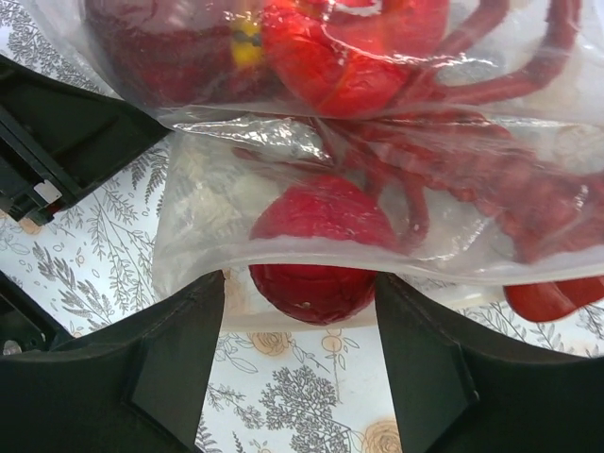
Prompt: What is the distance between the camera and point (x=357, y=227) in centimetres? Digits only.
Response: 14.3

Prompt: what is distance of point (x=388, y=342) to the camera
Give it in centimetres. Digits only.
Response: 12.6

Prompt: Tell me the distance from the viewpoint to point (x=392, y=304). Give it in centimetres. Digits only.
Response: 12.1

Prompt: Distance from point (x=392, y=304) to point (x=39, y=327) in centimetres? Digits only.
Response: 31.0

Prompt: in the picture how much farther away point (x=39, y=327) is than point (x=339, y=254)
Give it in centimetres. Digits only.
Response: 16.4

